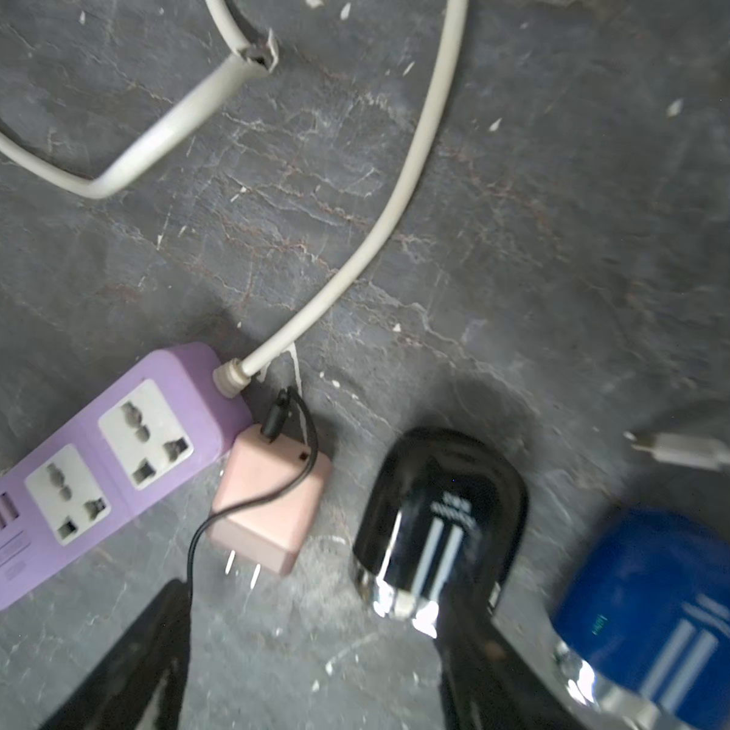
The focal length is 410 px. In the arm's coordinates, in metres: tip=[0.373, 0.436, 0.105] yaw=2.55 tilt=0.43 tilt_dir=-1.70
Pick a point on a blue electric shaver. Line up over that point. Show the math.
Blue electric shaver: at (665, 607)
Going straight down, the gripper lands at: (360, 471)
Error right in the picture ≈ 0.101 m
Error up in the picture ≈ -0.023 m
Picture right, in the arm's axes = (cos(yaw), sin(yaw)) = (cos(2.55), sin(2.55)) = (-0.830, 0.558)
Picture up, in the arm's axes = (-sin(yaw), cos(yaw)) = (-0.558, -0.830)
Move = error right × picture right + error up × picture up = 0.101 × (-0.830, 0.558) + (-0.023) × (-0.558, -0.830) = (-0.071, 0.075) m
New position = tip + move = (0.373, 0.436) + (-0.071, 0.075) = (0.302, 0.511) m
Length of the move = √((-0.071)² + 0.075²) = 0.103 m
Lined up before moving (within 0.02 m)? 0.103 ≥ 0.02, so no
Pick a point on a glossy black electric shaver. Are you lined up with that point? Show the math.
Glossy black electric shaver: at (441, 505)
Going straight down, the gripper lands at: (360, 471)
Error right in the picture ≈ 0.031 m
Error up in the picture ≈ 0.002 m
Picture right, in the arm's axes = (cos(yaw), sin(yaw)) = (cos(2.55), sin(2.55)) = (-0.830, 0.558)
Picture up, in the arm's axes = (-sin(yaw), cos(yaw)) = (-0.558, -0.830)
Move = error right × picture right + error up × picture up = 0.031 × (-0.830, 0.558) + 0.002 × (-0.558, -0.830) = (-0.027, 0.016) m
New position = tip + move = (0.373, 0.436) + (-0.027, 0.016) = (0.346, 0.452) m
Length of the move = √((-0.027)² + 0.016²) = 0.031 m
Lined up (within 0.02 m)? 0.031 ≥ 0.02, so no
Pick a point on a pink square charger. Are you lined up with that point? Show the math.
Pink square charger: at (283, 525)
Going straight down, the gripper lands at: (360, 471)
Error right in the picture ≈ -0.028 m
Error up in the picture ≈ -0.014 m
Picture right, in the arm's axes = (cos(yaw), sin(yaw)) = (cos(2.55), sin(2.55)) = (-0.830, 0.558)
Picture up, in the arm's axes = (-sin(yaw), cos(yaw)) = (-0.558, -0.830)
Move = error right × picture right + error up × picture up = -0.028 × (-0.830, 0.558) + (-0.014) × (-0.558, -0.830) = (0.031, -0.004) m
New position = tip + move = (0.373, 0.436) + (0.031, -0.004) = (0.404, 0.432) m
Length of the move = √(0.031² + (-0.004)²) = 0.031 m
Lined up (within 0.02 m)? 0.031 ≥ 0.02, so no
